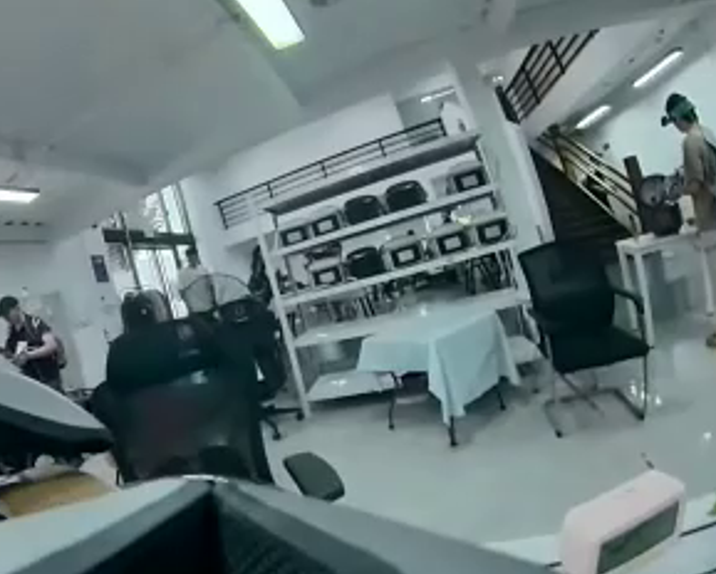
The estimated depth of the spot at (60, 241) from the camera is three hundred sixty-nine centimetres.
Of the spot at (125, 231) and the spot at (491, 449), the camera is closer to the spot at (491, 449).
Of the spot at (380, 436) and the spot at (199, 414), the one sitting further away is the spot at (380, 436).
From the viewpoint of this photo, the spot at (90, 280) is four hundred centimetres away.
